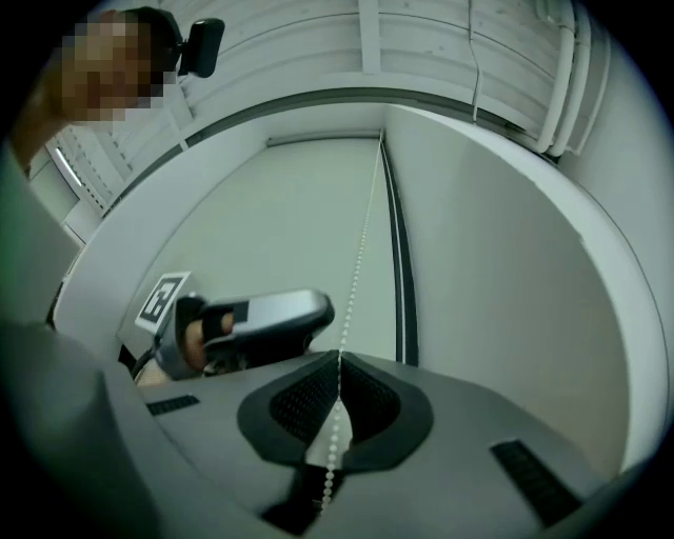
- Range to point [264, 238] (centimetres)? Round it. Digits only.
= 38
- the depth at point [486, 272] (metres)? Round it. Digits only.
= 0.10
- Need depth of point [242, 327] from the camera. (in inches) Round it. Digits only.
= 4
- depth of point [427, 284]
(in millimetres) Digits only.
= 233
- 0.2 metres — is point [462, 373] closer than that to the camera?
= yep
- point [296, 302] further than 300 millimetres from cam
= nope
